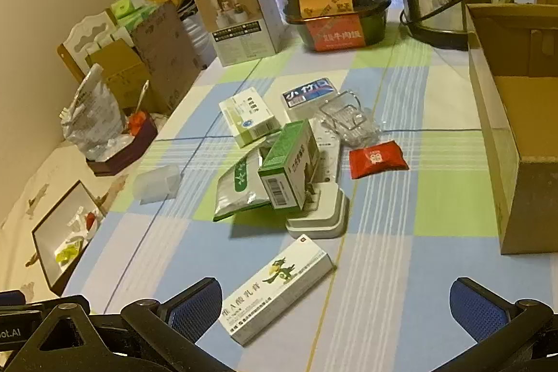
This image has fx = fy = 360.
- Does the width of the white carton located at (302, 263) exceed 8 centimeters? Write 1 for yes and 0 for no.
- 0
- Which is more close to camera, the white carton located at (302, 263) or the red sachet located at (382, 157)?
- The white carton.
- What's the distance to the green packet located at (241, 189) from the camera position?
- About 40.8 centimeters.
